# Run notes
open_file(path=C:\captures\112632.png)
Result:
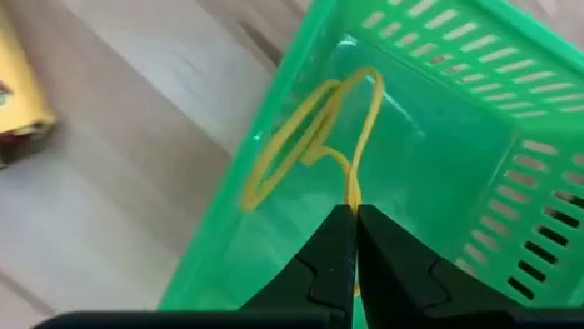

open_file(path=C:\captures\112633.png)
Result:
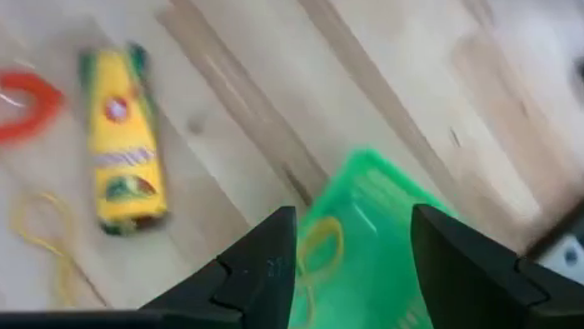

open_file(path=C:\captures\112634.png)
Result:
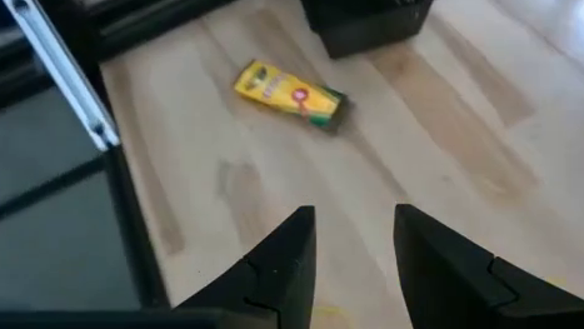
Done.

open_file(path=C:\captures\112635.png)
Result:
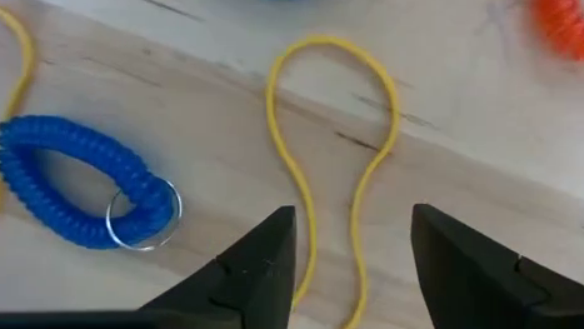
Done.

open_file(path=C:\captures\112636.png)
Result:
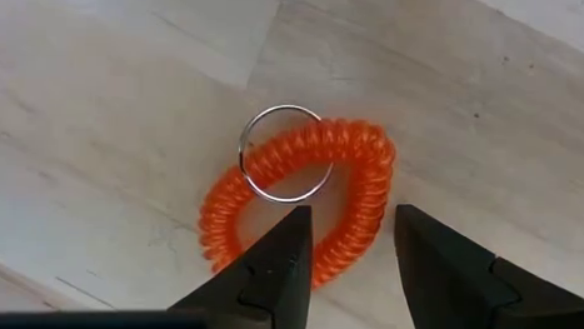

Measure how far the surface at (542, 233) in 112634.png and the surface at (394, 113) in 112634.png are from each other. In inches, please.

approximately 5.7 in

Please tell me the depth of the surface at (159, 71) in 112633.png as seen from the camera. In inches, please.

approximately 10.2 in

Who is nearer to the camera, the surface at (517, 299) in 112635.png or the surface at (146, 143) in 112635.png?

the surface at (517, 299) in 112635.png

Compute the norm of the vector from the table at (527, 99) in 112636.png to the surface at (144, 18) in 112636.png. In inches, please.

approximately 4.2 in

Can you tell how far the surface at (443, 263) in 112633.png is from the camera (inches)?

approximately 3.4 in

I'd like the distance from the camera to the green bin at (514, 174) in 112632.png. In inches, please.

approximately 6.1 in

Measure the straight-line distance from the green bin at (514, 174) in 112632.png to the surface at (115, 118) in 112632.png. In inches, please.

approximately 6.1 in

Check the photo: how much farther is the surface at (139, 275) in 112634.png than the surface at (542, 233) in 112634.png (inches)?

approximately 2.0 in

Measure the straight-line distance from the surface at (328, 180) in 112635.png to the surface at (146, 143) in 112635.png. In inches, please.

approximately 2.3 in

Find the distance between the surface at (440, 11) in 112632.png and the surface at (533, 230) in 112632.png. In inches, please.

approximately 3.3 in

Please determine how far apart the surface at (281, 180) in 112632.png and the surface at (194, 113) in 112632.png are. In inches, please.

approximately 1.7 in

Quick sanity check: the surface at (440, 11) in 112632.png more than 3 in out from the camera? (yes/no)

yes

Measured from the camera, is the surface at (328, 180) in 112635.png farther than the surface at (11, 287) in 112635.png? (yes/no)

no

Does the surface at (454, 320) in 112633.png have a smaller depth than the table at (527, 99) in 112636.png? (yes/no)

yes

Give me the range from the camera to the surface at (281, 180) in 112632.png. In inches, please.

approximately 6.3 in

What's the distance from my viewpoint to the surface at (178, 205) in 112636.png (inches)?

approximately 5.3 in

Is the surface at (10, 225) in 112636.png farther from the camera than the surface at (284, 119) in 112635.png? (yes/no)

yes

